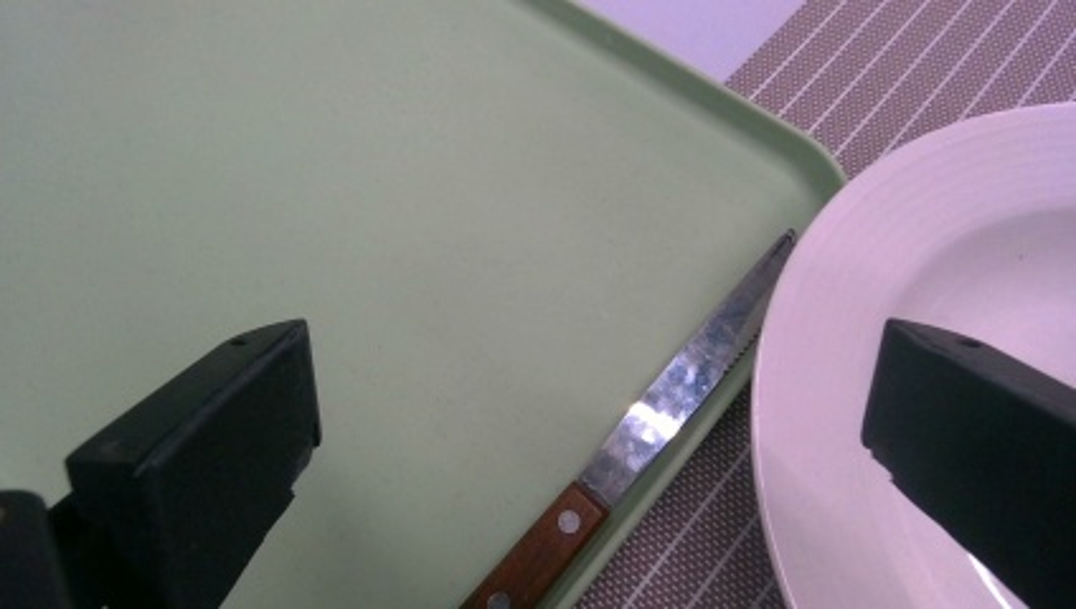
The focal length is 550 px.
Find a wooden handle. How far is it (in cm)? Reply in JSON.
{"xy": [521, 579], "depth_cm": 14.8}
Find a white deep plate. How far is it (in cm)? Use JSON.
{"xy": [940, 244], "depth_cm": 15.5}
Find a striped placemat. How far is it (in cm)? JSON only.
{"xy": [876, 69], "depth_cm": 21.6}
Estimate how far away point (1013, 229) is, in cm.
15.9
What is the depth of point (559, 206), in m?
0.199
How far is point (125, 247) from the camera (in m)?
0.203
